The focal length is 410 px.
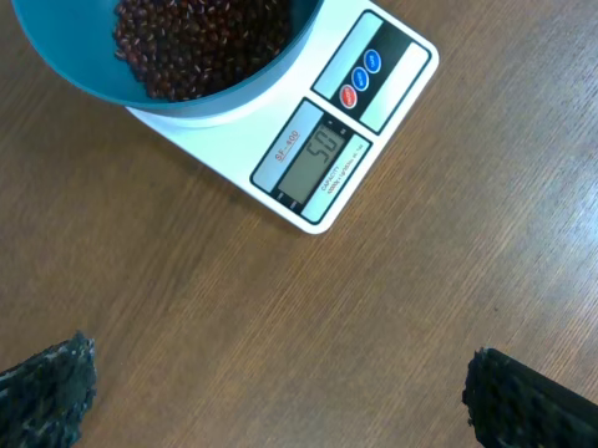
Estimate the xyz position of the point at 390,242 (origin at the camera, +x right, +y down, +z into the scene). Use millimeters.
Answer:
(63, 13, 282)

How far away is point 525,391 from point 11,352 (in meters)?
0.339

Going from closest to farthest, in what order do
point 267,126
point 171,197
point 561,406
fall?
point 561,406
point 267,126
point 171,197

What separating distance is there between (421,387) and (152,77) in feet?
0.881

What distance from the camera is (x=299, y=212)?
27.0 cm

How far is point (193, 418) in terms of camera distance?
279 millimetres

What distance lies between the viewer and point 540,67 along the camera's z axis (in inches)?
11.23

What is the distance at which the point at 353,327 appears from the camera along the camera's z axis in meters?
0.278

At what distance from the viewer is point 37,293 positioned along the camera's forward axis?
0.293 meters

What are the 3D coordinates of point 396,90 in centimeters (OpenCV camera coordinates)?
(6.5, -9.0, 27.3)

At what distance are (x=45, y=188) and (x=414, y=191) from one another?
0.272 m

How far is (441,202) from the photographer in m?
0.282

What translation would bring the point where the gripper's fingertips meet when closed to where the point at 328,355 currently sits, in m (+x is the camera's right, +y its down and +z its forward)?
(0.024, 0.056, 0.183)

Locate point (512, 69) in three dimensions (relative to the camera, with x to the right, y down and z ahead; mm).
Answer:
(150, -109, 286)

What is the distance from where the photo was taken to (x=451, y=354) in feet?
0.897

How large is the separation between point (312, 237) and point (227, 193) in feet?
0.224

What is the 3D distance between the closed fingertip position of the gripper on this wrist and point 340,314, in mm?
189

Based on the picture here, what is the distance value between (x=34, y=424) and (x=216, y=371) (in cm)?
21.8

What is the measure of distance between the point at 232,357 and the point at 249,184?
121mm

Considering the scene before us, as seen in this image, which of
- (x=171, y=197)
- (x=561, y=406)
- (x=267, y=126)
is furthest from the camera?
(x=171, y=197)

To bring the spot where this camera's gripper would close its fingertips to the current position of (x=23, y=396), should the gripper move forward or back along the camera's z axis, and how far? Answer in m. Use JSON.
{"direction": "back", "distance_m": 0.027}

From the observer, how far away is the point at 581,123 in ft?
0.921

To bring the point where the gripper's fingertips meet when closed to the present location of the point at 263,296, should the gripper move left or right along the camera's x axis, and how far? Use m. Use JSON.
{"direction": "left", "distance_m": 0.021}

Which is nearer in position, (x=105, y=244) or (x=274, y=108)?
(x=274, y=108)

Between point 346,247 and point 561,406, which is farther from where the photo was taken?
point 346,247

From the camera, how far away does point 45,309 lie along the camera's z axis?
0.957 feet
